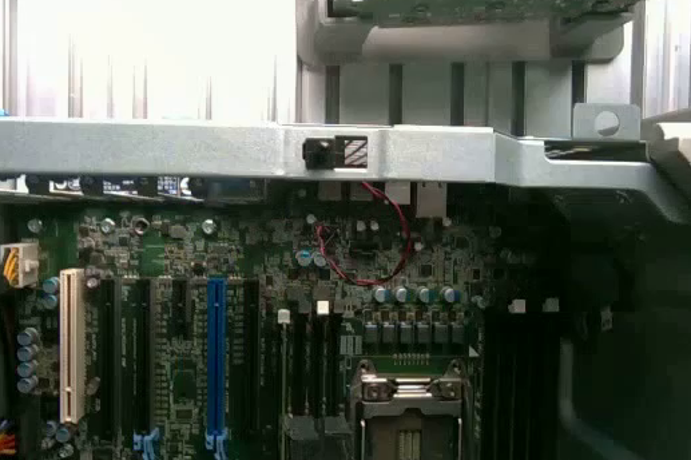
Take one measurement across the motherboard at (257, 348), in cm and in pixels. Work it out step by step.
Real size ≈ 27.4 cm
Opposite edges: (19, 369), (482, 329)
Size in pixels = √((482 - 19)² + (369 - 329)²) = 465 px
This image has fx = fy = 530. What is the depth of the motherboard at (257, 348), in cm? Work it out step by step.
Distance from the camera = focal length · real size / size in pixels = 530 · 27.4 / 465 = 31.2 cm
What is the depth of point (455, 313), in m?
0.318
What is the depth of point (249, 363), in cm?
31.1
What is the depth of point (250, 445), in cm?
31.5
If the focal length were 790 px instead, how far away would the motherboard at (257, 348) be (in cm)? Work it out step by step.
Distance from the camera = focal length · real size / size in pixels = 790 · 27.4 / 465 = 46.6 cm
